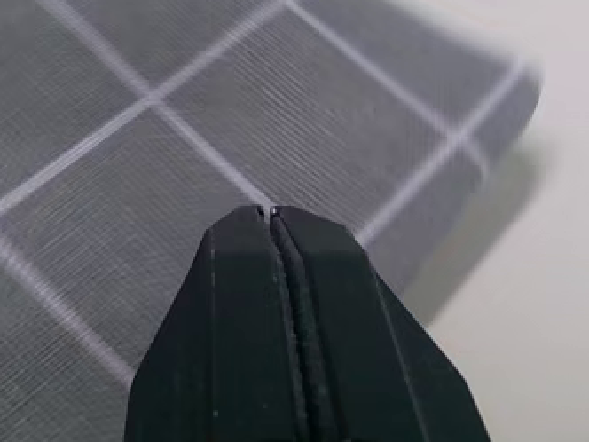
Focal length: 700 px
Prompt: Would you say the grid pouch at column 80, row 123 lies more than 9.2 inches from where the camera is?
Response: no

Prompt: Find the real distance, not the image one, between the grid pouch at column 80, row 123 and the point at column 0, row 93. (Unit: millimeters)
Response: 14 millimeters

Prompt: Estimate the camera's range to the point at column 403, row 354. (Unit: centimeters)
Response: 6.8 centimeters

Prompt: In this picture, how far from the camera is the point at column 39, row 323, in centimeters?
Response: 9.1 centimeters

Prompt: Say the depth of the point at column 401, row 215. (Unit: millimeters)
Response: 127 millimeters

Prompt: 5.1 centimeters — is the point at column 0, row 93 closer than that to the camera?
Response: no

